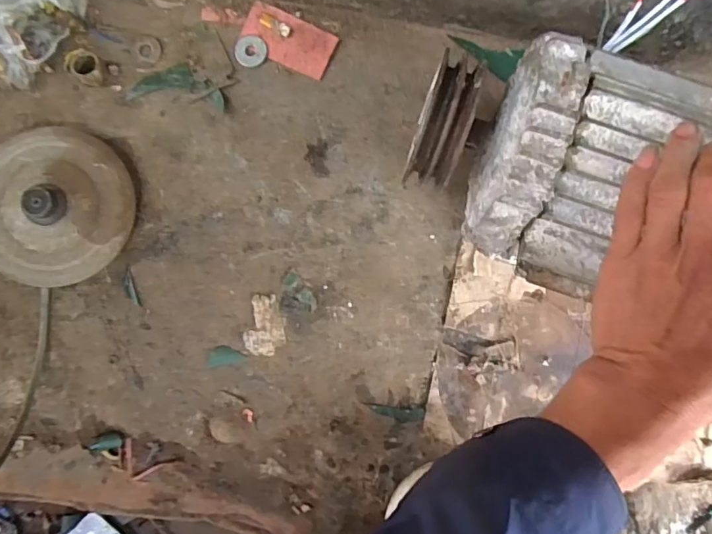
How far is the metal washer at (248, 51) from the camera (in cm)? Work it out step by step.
Opposite edges: (233, 51), (268, 51)
Physical size ≈ 3.3 cm
Apparent size = 268 − 233 = 35 px
Focal length ≈ 520 px
Depth = focal length × physical size ÷ apparent size = 520 × 3.3 ÷ 35 = 49.0 cm
